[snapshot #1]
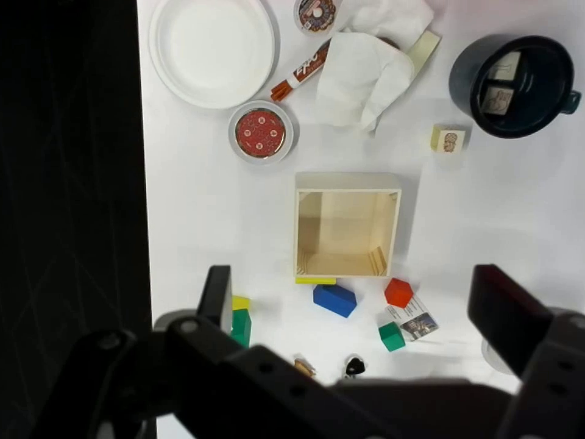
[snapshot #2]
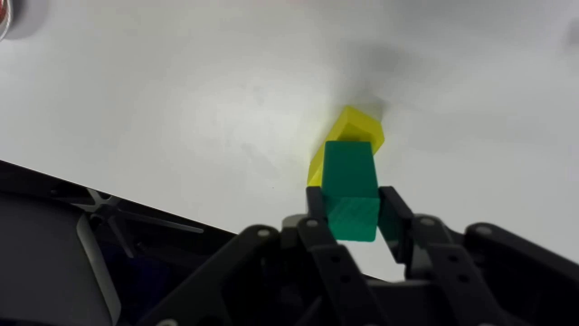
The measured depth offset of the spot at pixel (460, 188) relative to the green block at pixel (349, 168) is 3.1 in.
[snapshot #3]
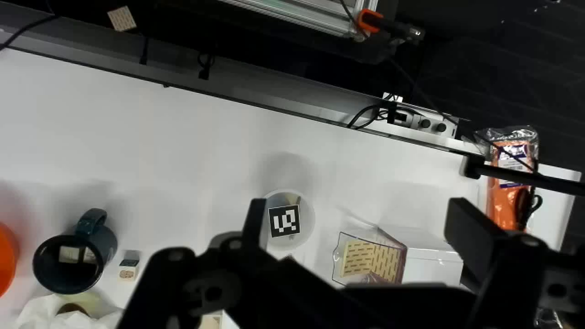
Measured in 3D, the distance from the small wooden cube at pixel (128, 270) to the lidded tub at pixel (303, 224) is 13.3 in.
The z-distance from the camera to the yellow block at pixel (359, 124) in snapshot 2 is 8.6 in.
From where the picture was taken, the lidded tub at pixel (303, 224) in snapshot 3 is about 24.9 in away.
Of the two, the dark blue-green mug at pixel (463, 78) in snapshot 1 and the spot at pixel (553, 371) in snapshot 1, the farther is the dark blue-green mug at pixel (463, 78) in snapshot 1.
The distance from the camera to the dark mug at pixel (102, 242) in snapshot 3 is 22.7 in.
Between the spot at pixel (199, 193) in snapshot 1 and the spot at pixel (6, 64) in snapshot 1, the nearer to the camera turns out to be the spot at pixel (199, 193) in snapshot 1.
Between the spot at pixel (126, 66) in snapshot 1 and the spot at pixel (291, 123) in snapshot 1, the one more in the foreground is the spot at pixel (291, 123) in snapshot 1.
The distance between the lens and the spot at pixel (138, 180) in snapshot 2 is 11.7 in.
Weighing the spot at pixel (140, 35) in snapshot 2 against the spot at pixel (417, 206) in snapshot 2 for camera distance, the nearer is the spot at pixel (140, 35) in snapshot 2.
